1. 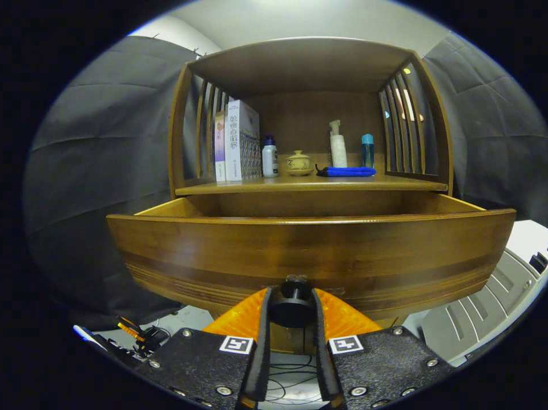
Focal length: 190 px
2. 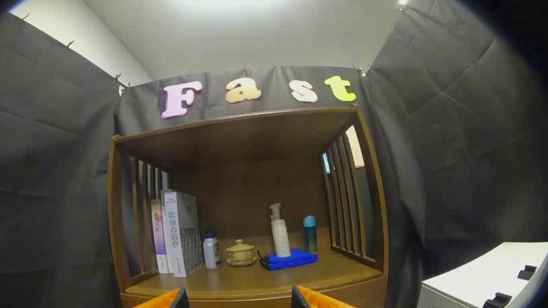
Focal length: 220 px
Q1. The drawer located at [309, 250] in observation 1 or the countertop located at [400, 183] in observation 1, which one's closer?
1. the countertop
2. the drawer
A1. 2

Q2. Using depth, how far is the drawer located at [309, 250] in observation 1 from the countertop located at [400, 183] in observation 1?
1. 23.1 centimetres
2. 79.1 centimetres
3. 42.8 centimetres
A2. 1

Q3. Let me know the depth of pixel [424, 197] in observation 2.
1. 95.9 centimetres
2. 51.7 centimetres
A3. 1

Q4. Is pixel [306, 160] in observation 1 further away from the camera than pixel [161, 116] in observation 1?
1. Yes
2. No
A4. 2

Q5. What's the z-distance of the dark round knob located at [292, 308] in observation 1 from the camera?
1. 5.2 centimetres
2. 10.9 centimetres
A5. 2

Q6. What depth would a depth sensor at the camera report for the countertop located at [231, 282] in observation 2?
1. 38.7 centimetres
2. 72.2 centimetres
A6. 1

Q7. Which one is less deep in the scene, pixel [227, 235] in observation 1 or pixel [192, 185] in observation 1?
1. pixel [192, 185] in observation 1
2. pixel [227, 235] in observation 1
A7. 2

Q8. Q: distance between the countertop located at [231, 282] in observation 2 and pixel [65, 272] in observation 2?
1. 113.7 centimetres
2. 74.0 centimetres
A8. 2

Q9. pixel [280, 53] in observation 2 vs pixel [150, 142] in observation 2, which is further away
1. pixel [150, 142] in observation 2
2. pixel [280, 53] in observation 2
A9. 2

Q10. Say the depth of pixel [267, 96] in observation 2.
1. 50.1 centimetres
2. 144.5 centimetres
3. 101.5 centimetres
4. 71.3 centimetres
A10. 2

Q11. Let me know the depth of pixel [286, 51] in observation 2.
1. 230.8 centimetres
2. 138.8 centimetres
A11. 1

